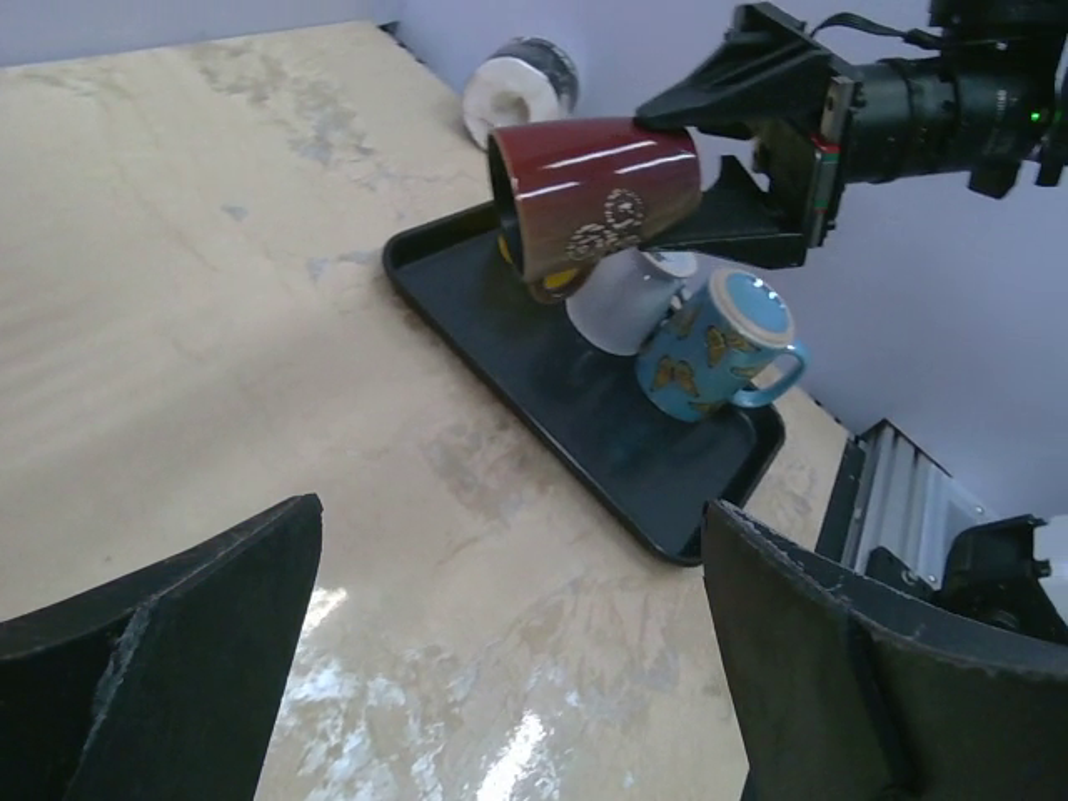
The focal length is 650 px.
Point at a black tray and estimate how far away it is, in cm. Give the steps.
Location: (651, 466)
Opposite edges: (388, 245), (744, 502)
Size in the image = √((744 − 388)² + (502 − 245)²) = 439 px
True size ≈ 34.9 cm
Distance from the camera = focal length × true size / size in the image = 650 × 34.9 / 439 = 51.7 cm
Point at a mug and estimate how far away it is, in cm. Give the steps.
Location: (731, 329)
Opposite edges: (670, 415), (781, 299)
Size in the image = √((781 − 670)² + (415 − 299)²) = 161 px
True size ≈ 13.2 cm
Distance from the camera = focal length × true size / size in the image = 650 × 13.2 / 161 = 53.3 cm
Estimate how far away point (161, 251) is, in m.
0.431
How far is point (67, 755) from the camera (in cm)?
6.8
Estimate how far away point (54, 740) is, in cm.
6.6
